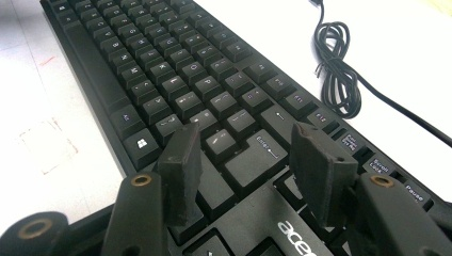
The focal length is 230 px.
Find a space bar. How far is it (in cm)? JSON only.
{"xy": [112, 96], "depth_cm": 15.9}
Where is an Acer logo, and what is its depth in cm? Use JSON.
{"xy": [294, 237], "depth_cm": 11.1}
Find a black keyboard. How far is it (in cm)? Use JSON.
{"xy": [170, 72], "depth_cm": 16.9}
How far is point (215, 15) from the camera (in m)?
0.251
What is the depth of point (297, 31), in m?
0.236
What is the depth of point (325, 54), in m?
0.204
